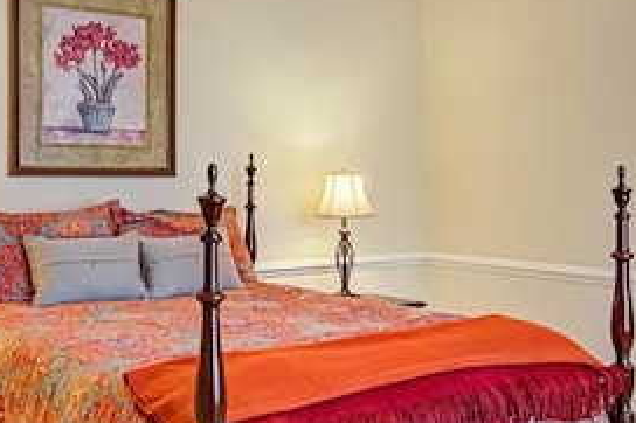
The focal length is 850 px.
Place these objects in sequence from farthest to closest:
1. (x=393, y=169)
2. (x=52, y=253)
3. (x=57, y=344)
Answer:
(x=393, y=169) > (x=52, y=253) > (x=57, y=344)

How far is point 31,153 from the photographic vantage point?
12.3ft

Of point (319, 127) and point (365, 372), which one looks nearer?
point (365, 372)

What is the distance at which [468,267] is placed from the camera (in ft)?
16.4

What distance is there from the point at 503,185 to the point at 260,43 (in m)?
1.56

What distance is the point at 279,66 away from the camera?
15.2 ft

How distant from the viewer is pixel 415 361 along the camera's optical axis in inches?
88.2

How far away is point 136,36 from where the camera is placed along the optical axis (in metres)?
4.06

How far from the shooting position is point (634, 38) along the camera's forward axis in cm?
413

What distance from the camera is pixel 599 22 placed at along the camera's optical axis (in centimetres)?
428

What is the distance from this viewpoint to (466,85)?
5.01 m

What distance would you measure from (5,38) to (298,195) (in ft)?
5.89

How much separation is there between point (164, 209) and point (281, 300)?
964 mm

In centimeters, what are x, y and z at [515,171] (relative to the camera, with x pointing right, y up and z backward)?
(107, 22, -473)

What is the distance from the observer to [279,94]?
15.2ft

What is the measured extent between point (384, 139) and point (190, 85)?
1356mm

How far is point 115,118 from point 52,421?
199 centimetres

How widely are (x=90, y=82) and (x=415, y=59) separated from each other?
215 centimetres

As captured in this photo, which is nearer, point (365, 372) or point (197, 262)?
point (365, 372)

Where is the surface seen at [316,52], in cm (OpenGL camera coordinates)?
(-1, 90, -480)

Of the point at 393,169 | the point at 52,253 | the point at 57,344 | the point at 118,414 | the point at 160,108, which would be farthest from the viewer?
the point at 393,169

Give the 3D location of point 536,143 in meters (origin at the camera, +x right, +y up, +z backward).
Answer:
(1.16, 0.37, -4.61)

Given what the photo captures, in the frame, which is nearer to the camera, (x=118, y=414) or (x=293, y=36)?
(x=118, y=414)
